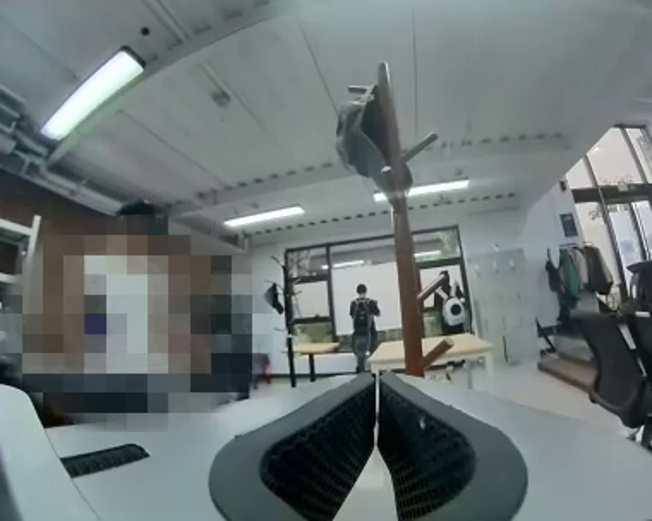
front-most of pixel (x=295, y=24), pixel (x=297, y=179): pixel (x=295, y=24)
pixel (x=556, y=348) observed depth: 9.1 feet
pixel (x=295, y=24) / pixel (x=223, y=117) distance: 3.6 feet
pixel (x=556, y=348) to pixel (x=297, y=179) dist: 14.3 feet
pixel (x=591, y=216)-pixel (x=223, y=117) closer to camera: pixel (x=223, y=117)
pixel (x=498, y=293) range from camera: 10.6 feet
Distance (pixel (x=482, y=187), pixel (x=591, y=216)): 7.1 feet
